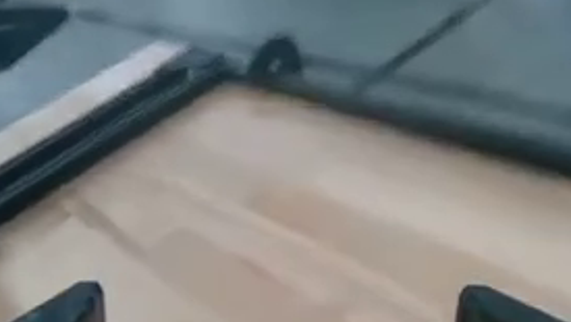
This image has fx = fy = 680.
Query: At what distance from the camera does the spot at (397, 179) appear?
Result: Roughly 548mm.
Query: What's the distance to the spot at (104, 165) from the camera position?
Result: The depth is 675mm.
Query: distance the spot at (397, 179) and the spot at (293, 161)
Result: That's roughly 101mm.
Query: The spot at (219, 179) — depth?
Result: Depth: 606mm.
